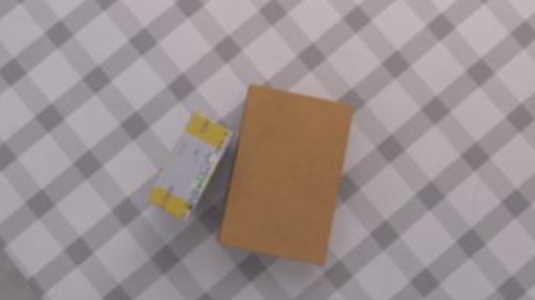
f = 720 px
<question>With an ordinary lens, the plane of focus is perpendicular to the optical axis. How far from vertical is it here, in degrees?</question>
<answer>Roughly 84°.</answer>
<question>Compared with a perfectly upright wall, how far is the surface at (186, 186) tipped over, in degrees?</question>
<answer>Roughly 90°.</answer>
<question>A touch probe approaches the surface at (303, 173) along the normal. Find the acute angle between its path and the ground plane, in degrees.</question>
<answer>Roughly 90°.</answer>
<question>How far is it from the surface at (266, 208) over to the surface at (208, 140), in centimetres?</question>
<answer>Roughly 10 cm.</answer>
